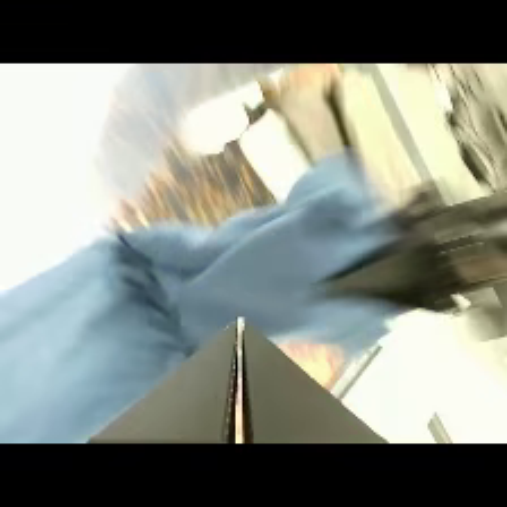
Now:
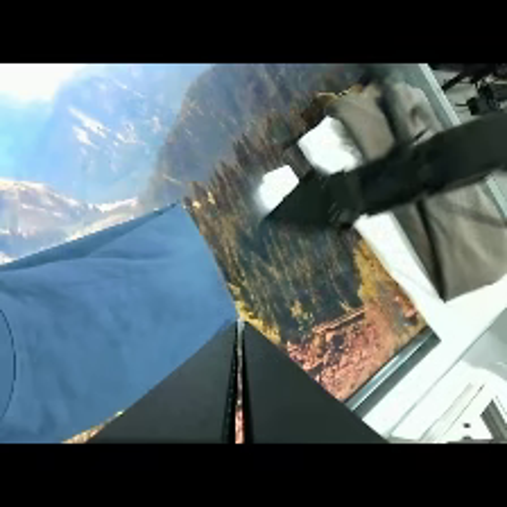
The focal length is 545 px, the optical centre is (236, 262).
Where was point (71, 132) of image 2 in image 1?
out of view
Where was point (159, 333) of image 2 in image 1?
[96, 390]
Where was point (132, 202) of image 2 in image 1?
[60, 242]
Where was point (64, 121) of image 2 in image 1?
out of view
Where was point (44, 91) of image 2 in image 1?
out of view
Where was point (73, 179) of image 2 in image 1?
out of view
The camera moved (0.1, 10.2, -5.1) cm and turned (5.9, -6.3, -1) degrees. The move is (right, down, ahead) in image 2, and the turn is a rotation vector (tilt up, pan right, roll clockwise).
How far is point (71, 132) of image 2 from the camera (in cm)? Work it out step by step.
In image 1: out of view, so can't triangulate
Estimated depth ~ 59.4 cm
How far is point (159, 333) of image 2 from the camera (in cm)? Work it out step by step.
In image 1: (96, 390)
Lens distortion: small
Corrected for the turn = (96, 390) rotated by (-5.9, 6.3, 1) degrees = (153, 445)
Disparity in y = 445 - 333 = 112 px
Pixels from centre = 445 - 262 = 183 px
Depth = (focal length * move down - pixels from centre * move ahead) / disparity = (545 * 10.2 - 183 * (-5.1)) / 112 = (5559 - (-933.3)) / 112 = 6492.3 / 112 = 58.0 cm
